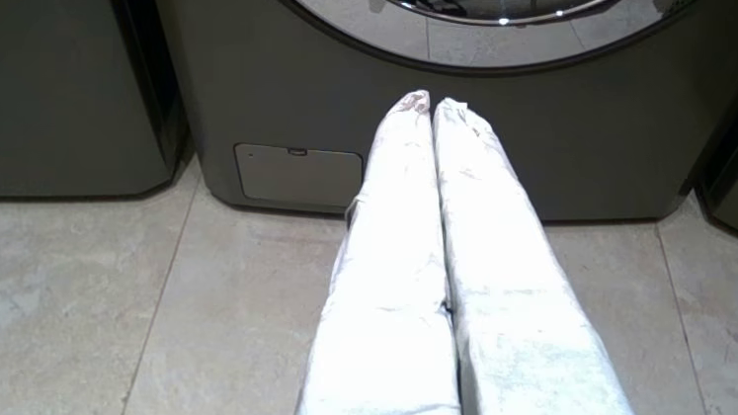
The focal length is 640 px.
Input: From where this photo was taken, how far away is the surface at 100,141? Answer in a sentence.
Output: The camera is separated from the surface at 100,141 by 81.4 cm.
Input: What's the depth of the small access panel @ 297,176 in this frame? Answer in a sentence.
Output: Relative to the camera, the small access panel @ 297,176 sits at a depth of 83.1 cm.
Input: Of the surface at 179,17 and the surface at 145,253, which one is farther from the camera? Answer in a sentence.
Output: Between the surface at 145,253 and the surface at 179,17, the one lying at greater depth is the surface at 145,253.
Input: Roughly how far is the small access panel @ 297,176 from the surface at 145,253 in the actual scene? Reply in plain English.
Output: Straight-line distance, the small access panel @ 297,176 to the surface at 145,253: 23.4 cm.
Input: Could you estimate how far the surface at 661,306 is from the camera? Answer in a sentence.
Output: Measured from the camera, the surface at 661,306 is 83.4 cm away.
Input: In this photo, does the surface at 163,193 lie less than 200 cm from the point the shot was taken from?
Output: Yes
